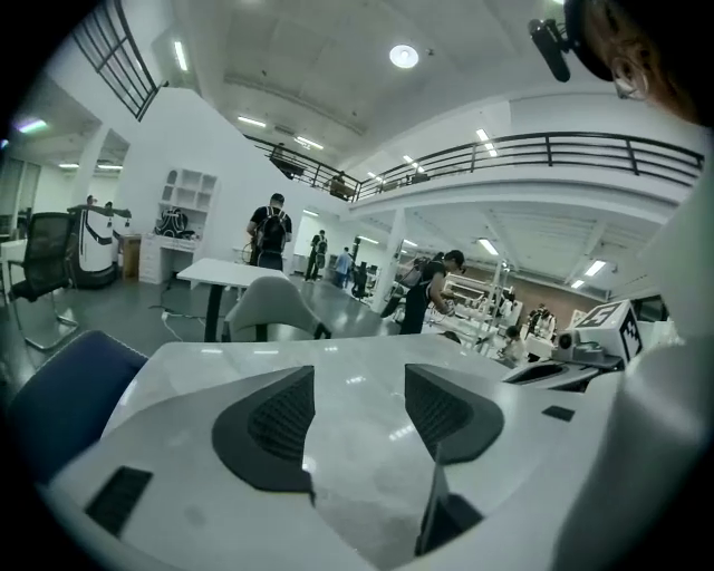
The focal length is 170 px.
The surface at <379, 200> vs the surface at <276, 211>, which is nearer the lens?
Of the surface at <379, 200> and the surface at <276, 211>, the camera is closer to the surface at <276, 211>.
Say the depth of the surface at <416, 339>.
The range from the camera to the surface at <416, 339> is 75 cm.
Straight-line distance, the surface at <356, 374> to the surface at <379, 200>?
The surface at <356, 374> and the surface at <379, 200> sit about 422 cm from each other.
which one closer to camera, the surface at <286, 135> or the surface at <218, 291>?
Depth-wise, of the surface at <286, 135> and the surface at <218, 291>, the nearer is the surface at <218, 291>.
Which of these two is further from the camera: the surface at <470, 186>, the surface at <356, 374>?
Seen from the camera, of the surface at <470, 186> and the surface at <356, 374> the further one is the surface at <470, 186>.
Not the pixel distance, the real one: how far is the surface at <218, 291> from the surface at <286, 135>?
The real-world distance between the surface at <218, 291> and the surface at <286, 135> is approximately 793 cm.
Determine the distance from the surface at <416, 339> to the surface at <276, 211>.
The actual distance between the surface at <416, 339> and the surface at <276, 211> is close to 200 cm.
